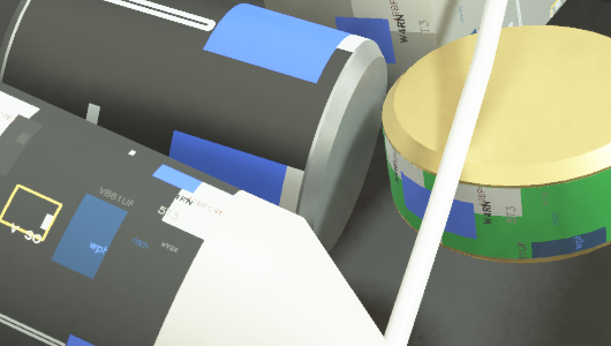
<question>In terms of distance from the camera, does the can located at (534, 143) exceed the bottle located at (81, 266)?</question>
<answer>yes</answer>
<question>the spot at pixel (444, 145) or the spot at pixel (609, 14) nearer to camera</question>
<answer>the spot at pixel (444, 145)</answer>
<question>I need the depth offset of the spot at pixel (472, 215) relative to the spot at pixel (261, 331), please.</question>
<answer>9.9 cm</answer>
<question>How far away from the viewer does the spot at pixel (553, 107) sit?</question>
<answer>46.0 cm</answer>
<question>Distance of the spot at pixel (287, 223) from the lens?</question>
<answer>36.9 cm</answer>
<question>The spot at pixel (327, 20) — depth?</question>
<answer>52.1 cm</answer>
